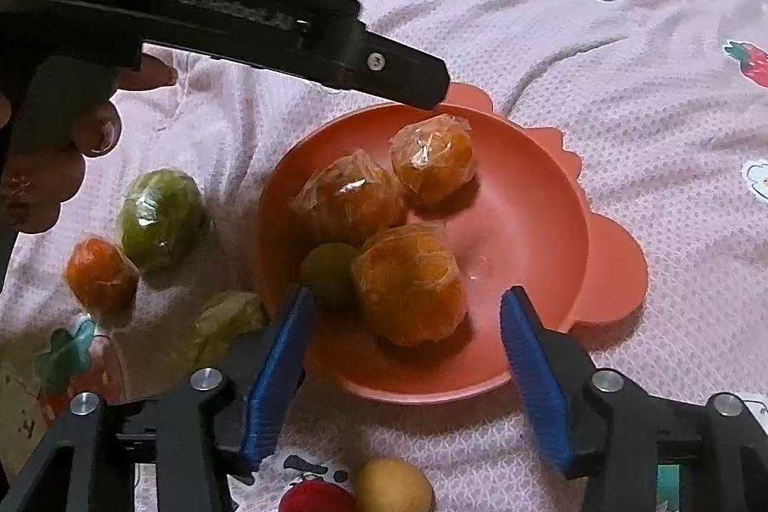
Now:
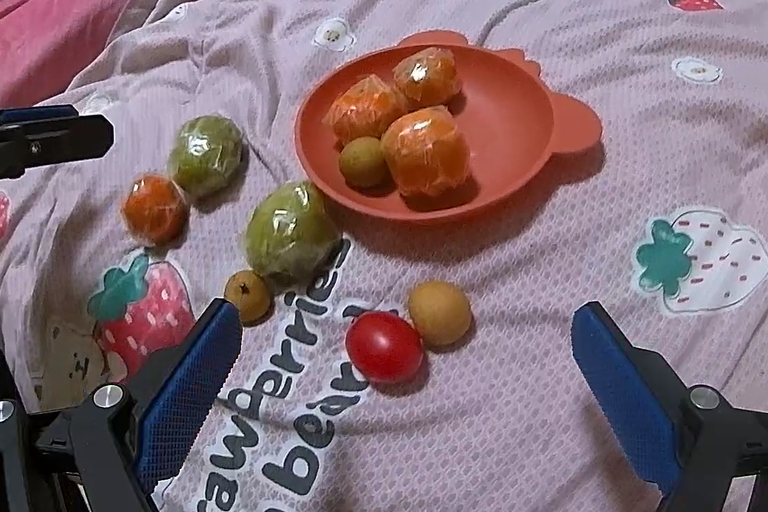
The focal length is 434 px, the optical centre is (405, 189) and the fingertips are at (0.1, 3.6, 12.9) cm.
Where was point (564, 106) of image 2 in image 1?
[603, 240]
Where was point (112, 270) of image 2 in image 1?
[60, 331]
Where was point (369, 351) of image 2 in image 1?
out of view
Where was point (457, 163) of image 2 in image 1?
[444, 315]
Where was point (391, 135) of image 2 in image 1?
[361, 265]
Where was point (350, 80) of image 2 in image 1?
[335, 148]
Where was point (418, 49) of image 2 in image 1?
[428, 113]
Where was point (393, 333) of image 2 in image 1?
[331, 511]
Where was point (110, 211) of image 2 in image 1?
[62, 261]
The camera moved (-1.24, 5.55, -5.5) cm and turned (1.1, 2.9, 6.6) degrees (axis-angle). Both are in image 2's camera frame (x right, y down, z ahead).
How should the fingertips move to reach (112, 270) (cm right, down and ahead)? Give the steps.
Same point in image 1: (60, 331)
Lens distortion: too large to triangulate
Estimated depth: about 22.0 cm
Right of the camera: about -18.1 cm
Down from the camera: about 5.0 cm
From the fingertips = (right, down, depth) - fingertips = (-18.1, 5.0, 22.0) - (0.1, 3.6, 12.9) = (-18.2, 1.4, 9.1) cm
Between the fingers? no
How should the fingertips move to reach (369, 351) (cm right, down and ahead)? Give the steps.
Same point in image 1: out of view, so can't triangulate
Estimated depth: about 15.6 cm
Right of the camera: about -1.4 cm
Down from the camera: about 6.2 cm
From the fingertips = (right, down, depth) - fingertips = (-1.4, 6.2, 15.6) - (0.1, 3.6, 12.9) = (-1.5, 2.6, 2.7) cm
Between the fingers? no
